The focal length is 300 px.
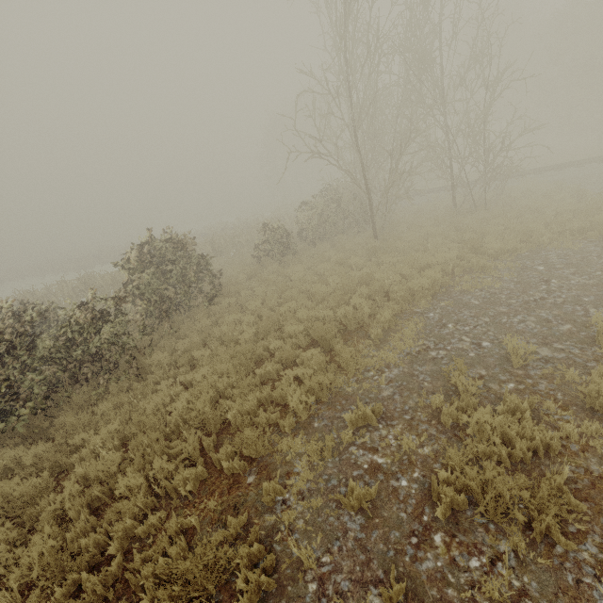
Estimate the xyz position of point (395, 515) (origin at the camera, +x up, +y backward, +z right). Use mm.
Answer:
(-2748, -3865, 1202)

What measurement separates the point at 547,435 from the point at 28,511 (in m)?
8.00

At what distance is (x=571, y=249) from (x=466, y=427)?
349 inches

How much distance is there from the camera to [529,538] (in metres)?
3.34

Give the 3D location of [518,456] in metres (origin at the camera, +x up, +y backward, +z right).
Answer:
(-2.06, -4.00, 2.88)

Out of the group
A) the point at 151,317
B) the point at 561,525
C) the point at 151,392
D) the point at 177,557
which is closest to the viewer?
the point at 561,525

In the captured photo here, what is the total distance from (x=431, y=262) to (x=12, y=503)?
11.8 m

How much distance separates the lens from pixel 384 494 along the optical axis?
163 inches

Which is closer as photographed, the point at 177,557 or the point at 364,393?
the point at 177,557

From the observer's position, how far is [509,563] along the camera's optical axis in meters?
3.19

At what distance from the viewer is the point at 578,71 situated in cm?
2484

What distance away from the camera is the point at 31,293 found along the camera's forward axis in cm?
1880

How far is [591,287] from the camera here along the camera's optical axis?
756 centimetres

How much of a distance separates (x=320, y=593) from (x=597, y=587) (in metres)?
2.70

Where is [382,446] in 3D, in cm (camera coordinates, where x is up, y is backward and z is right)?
(-232, -483, 131)

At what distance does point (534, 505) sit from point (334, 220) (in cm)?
1615

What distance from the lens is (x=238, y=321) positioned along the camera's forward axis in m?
10.2

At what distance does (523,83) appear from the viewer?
31859mm

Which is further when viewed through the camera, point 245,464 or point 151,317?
point 151,317

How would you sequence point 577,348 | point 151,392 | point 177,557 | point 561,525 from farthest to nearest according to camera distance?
1. point 151,392
2. point 577,348
3. point 177,557
4. point 561,525

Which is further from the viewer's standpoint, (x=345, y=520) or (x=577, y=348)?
(x=577, y=348)

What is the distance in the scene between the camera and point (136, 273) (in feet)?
32.2
